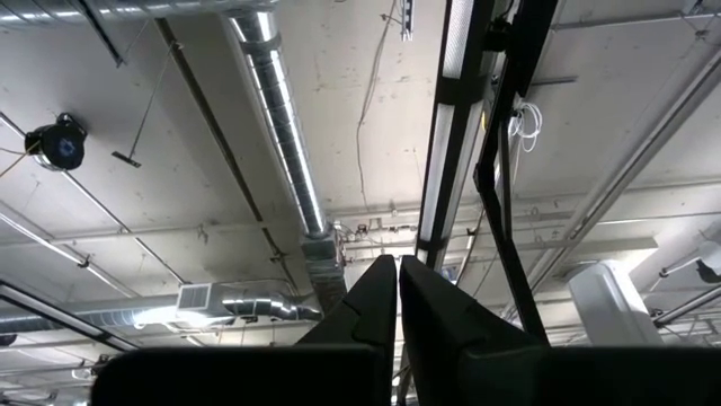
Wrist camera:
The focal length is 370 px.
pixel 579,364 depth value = 35 millimetres
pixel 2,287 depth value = 2822 millimetres
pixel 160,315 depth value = 3238 millimetres
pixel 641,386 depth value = 36 millimetres
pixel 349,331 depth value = 63 millimetres
